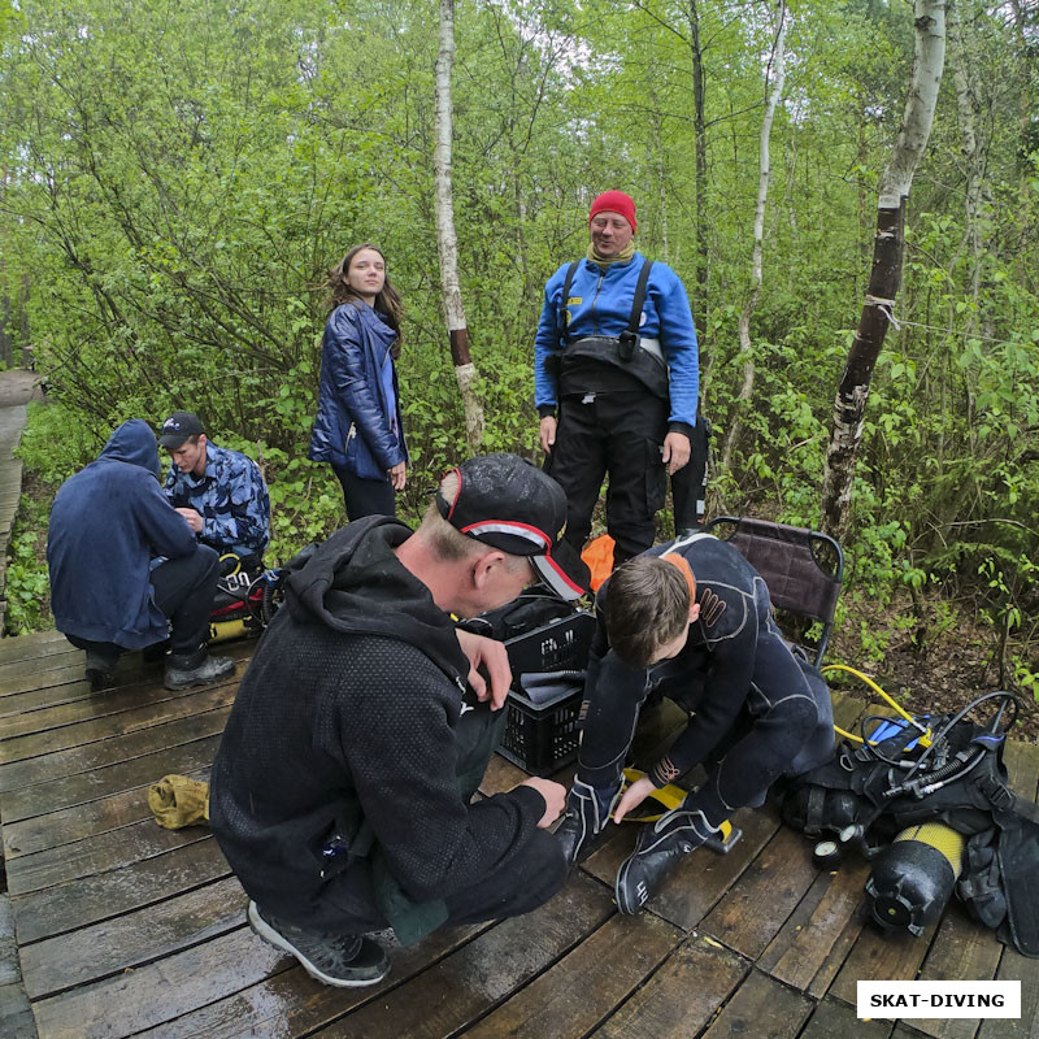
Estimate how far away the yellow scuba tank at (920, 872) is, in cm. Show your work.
Opposite edges: (915, 825), (915, 936)
True span ≈ 30.8 cm
Span in pixels = 936 − 825 = 111 px
Focal length ≈ 700 px
Depth = focal length × true span ÷ span in pixels = 700 × 30.8 ÷ 111 = 194.2 cm
